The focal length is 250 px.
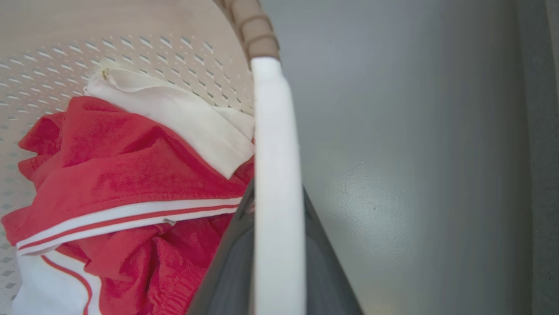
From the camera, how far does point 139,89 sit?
0.635ft

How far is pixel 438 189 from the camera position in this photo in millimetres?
186

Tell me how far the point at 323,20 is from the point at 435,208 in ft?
0.587

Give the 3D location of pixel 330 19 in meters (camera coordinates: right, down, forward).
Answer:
(0.045, -0.122, 0.223)

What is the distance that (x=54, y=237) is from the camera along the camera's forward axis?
6.28 inches

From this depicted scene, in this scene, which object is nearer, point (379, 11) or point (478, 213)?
point (478, 213)

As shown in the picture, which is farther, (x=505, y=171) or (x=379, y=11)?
(x=379, y=11)

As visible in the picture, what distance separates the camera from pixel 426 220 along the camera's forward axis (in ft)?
0.607

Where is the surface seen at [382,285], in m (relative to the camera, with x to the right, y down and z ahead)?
(0.076, 0.094, 0.184)

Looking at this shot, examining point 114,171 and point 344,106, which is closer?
point 114,171

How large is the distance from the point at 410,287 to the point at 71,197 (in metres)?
0.242

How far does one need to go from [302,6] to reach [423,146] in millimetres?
161

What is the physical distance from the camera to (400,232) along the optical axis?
0.187m

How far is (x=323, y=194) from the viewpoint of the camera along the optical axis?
7.92 inches

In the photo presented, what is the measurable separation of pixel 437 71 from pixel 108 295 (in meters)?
0.297

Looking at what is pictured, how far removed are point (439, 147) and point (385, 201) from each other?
0.056 meters

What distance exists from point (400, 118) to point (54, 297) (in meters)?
0.297

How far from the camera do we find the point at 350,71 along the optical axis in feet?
0.696

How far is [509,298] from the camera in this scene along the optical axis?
0.168 meters

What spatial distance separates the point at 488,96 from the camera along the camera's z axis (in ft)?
0.622

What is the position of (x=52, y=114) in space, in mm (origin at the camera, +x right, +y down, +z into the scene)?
(-210, -40, 215)
